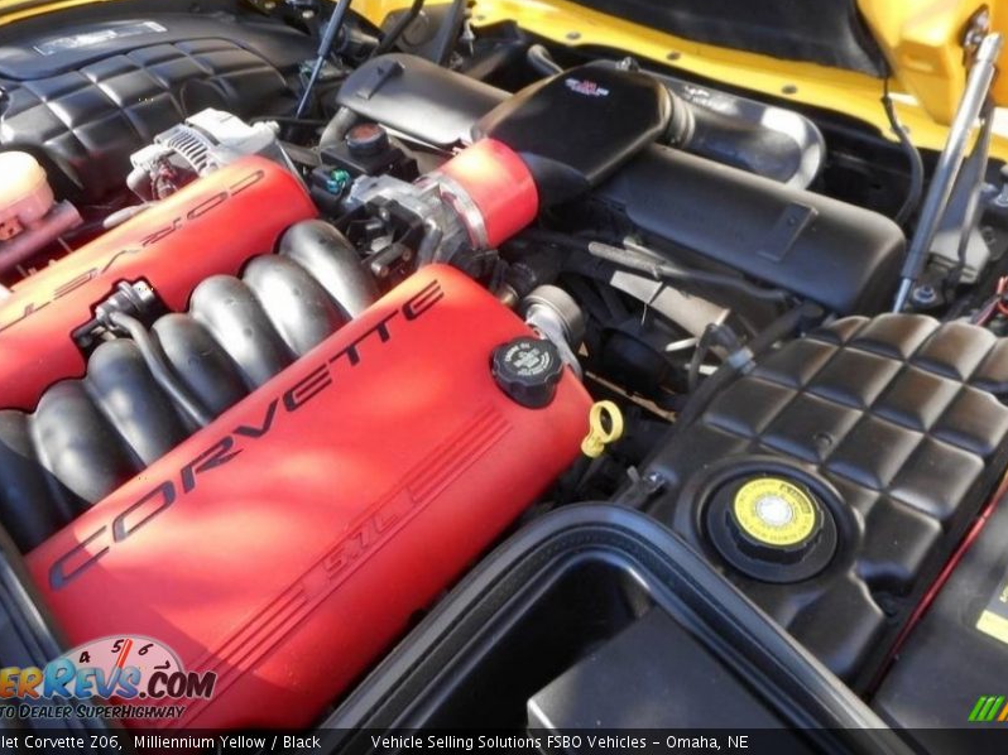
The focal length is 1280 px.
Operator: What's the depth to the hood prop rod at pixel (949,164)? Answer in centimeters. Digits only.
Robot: 108.0
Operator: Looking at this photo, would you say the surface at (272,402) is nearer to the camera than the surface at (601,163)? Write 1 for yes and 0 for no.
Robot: 1
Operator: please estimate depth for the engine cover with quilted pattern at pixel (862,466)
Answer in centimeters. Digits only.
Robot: 87.7
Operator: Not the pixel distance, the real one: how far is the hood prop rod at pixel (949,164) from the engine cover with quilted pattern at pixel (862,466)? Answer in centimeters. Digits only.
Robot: 33.3
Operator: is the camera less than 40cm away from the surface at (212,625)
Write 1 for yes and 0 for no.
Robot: 0
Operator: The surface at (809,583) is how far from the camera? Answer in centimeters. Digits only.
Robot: 81.4
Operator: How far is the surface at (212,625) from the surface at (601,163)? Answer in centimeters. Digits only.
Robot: 55.9
